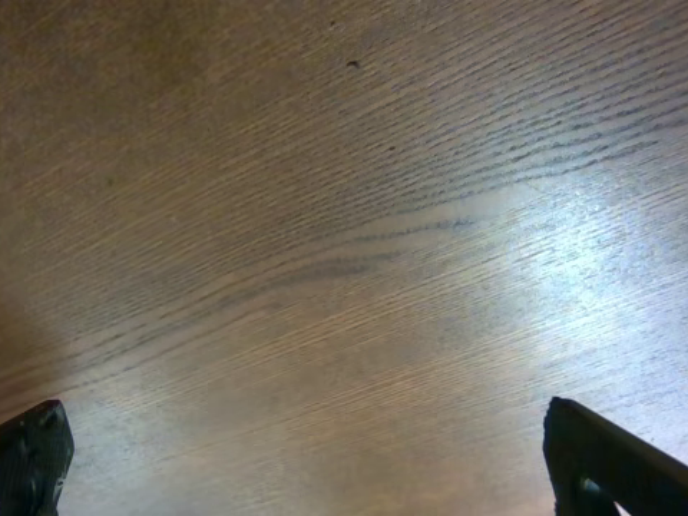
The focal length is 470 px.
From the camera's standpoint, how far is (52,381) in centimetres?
23.8

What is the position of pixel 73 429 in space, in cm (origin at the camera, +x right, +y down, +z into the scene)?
(-15.9, 10.1, 25.7)

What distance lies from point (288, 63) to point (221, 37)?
2.6cm

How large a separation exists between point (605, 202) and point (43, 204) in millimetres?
243

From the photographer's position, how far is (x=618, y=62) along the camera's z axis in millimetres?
182

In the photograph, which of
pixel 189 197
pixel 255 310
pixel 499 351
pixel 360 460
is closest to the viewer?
pixel 189 197

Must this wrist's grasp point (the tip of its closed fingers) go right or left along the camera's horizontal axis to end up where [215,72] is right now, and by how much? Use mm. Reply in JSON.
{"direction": "left", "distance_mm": 38}

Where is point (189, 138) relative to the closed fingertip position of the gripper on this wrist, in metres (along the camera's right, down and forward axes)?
(-0.051, -0.082, 0.086)

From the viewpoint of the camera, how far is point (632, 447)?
0.253 ft

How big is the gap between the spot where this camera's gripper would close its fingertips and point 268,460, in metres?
0.211

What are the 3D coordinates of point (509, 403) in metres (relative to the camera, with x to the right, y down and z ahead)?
(0.091, 0.081, 0.270)

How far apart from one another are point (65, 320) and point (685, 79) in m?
0.286

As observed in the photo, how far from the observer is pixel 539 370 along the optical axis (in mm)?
260

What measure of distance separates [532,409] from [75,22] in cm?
28.9

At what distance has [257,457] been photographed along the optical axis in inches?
10.99

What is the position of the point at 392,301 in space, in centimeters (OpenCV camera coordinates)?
(2.2, 2.1, 22.9)

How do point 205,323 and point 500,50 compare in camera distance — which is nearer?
point 500,50

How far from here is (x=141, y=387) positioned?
0.244m

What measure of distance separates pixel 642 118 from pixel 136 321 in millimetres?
238

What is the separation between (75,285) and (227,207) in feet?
0.282

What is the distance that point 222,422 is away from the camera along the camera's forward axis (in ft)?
0.858

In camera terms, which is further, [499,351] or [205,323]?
[499,351]

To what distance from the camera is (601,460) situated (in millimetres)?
82

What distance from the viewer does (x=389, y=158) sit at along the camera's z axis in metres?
0.193

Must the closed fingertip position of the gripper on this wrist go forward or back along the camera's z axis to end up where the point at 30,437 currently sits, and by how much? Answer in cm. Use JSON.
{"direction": "back", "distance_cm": 1.9}

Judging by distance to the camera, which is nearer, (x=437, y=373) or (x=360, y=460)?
(x=437, y=373)

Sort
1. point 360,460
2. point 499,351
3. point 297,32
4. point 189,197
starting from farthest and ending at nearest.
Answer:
1. point 360,460
2. point 499,351
3. point 189,197
4. point 297,32
